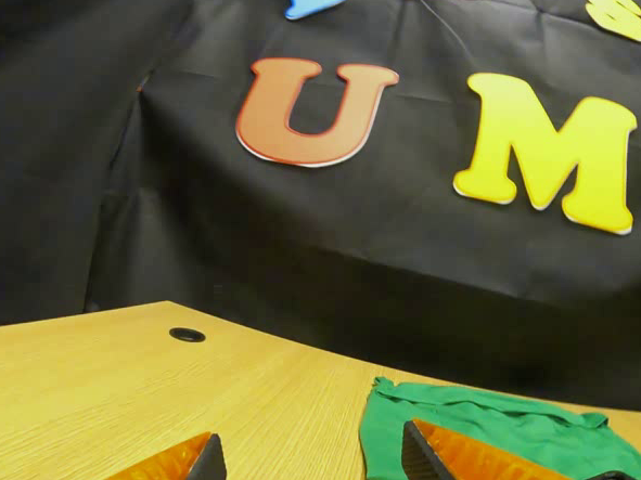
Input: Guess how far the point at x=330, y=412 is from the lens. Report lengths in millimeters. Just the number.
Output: 291
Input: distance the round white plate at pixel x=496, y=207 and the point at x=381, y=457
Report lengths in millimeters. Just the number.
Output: not in view
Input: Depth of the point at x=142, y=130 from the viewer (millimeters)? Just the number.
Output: 647
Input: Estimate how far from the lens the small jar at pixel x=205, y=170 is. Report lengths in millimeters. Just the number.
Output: not found
